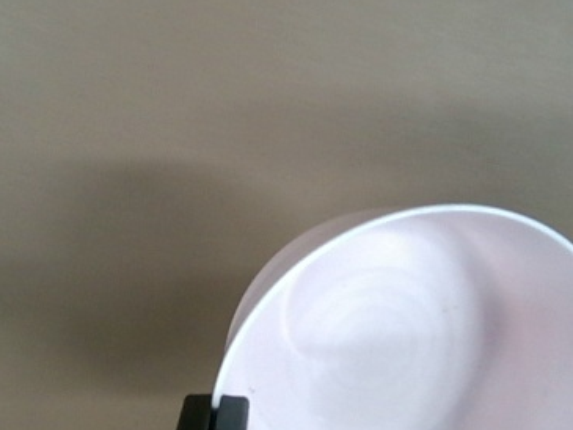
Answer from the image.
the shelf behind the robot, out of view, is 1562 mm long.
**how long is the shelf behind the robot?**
1562 mm

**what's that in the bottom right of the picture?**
a pale pinkish-white bowl or cup

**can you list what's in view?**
a pale round container, black gripper tips and a plain brownish surface.

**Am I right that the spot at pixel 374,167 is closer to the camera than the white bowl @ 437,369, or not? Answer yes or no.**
no

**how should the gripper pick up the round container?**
pinch it gently by the rim

